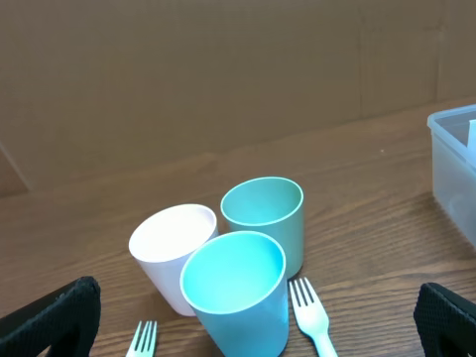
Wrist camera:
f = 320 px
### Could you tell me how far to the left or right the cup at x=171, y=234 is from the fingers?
left 8.4 cm

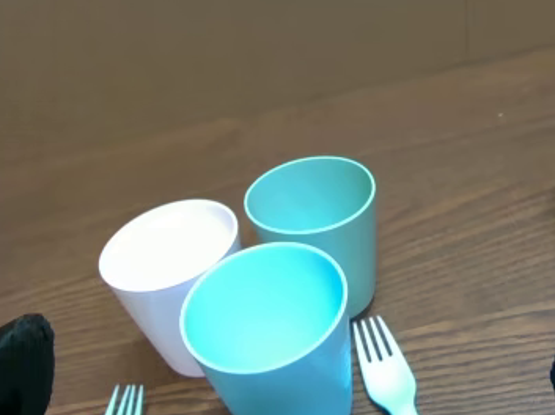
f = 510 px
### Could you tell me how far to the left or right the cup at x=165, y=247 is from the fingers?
left 8.4 cm

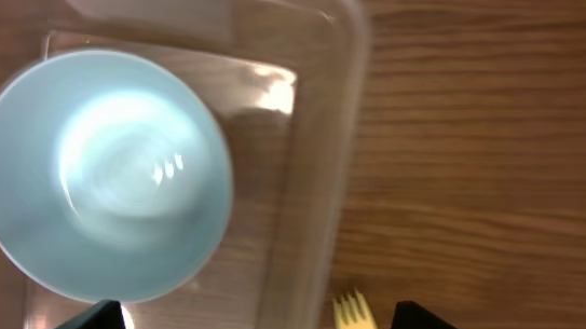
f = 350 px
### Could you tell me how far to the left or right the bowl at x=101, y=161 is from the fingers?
left 9.0 cm

